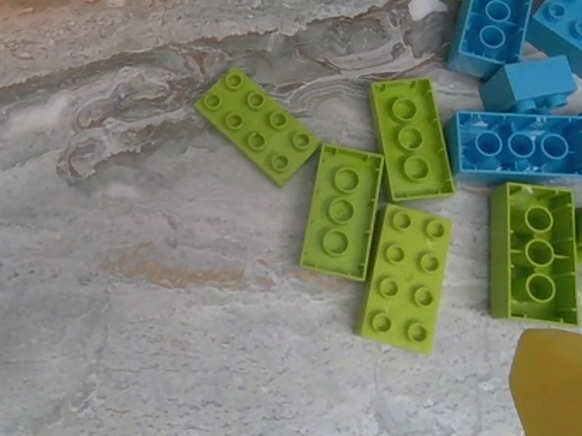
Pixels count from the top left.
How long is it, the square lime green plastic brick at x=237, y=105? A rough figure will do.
I make the square lime green plastic brick at x=237, y=105 about 6 centimeters.
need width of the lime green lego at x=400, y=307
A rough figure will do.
It measures about 3 centimeters.
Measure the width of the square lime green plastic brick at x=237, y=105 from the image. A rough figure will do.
3 centimeters, roughly.
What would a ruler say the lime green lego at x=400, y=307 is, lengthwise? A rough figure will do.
Roughly 6 centimeters at its longest.
